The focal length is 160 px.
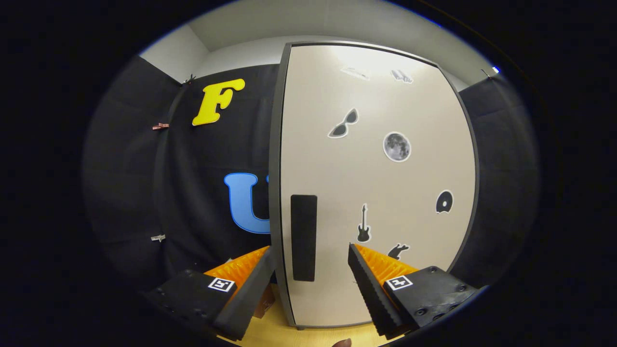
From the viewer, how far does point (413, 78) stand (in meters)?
0.19

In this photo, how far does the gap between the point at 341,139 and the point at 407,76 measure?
21.4 cm

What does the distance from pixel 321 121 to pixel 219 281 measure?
0.715 feet

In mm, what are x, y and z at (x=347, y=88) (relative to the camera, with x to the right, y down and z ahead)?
(57, -151, 193)

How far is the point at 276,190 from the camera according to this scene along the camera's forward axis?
196mm

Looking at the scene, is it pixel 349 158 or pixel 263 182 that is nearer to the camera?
pixel 349 158

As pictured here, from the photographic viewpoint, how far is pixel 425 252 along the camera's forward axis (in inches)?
7.08

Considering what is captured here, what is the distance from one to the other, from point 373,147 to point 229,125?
2.154 feet

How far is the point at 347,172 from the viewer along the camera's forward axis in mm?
191

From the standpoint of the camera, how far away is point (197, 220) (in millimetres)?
575

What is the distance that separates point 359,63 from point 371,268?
0.32m

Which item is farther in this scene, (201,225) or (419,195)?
(201,225)

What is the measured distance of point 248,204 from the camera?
2.035 feet

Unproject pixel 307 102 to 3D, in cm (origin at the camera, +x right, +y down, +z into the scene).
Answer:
(-0.2, -11.9, 19.6)

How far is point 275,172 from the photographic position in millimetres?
196

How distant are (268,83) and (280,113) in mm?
649

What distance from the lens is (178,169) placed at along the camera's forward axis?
0.56 meters

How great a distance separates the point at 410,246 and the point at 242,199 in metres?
0.62

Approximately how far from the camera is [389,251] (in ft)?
0.61

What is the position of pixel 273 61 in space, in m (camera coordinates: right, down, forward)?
(-0.218, -0.791, 0.665)

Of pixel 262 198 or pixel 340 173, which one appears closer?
pixel 340 173
